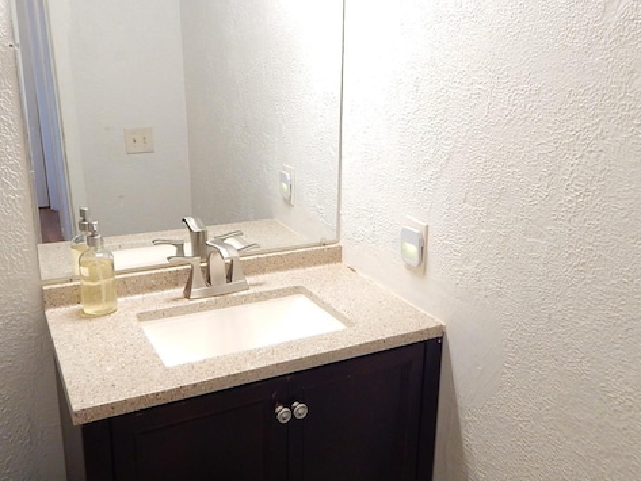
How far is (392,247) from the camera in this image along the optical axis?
1.40 m

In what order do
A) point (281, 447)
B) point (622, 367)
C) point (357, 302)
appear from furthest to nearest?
point (357, 302) > point (281, 447) > point (622, 367)

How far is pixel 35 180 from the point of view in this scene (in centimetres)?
126

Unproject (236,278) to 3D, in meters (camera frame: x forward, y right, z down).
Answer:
(1.47, -0.21, 0.09)

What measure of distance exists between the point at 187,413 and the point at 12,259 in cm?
55

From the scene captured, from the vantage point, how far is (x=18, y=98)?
3.96 ft

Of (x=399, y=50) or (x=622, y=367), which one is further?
(x=399, y=50)

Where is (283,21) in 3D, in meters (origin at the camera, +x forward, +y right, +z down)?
(1.54, -0.09, -0.57)

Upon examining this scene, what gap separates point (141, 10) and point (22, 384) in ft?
2.92

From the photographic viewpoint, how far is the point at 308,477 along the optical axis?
1.23 m

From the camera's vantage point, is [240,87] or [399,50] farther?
[240,87]

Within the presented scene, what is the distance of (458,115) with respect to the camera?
3.68 ft

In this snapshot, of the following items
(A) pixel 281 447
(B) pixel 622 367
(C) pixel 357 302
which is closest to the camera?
(B) pixel 622 367

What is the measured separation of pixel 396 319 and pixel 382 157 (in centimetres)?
38

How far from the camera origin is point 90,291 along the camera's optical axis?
1286 mm

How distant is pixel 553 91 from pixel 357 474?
2.89 feet

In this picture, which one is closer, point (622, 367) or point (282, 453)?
point (622, 367)

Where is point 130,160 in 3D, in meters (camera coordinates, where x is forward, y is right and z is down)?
(1.41, -0.45, -0.19)

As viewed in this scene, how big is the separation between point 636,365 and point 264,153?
1.05 metres

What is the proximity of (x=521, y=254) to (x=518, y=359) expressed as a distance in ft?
0.65

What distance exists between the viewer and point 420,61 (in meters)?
1.20

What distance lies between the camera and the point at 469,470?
124 centimetres

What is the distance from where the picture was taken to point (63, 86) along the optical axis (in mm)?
1295
